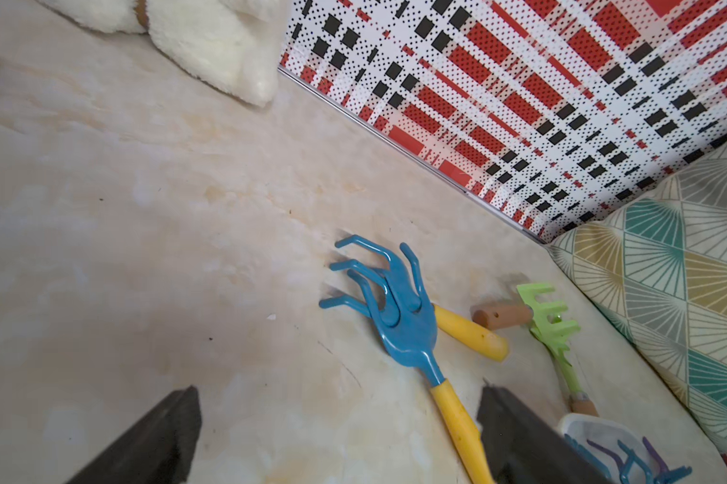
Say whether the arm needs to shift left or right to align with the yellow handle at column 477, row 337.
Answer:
right
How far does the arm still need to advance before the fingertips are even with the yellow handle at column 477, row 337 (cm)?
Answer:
about 18.0 cm
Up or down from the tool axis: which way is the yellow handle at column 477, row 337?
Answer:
down
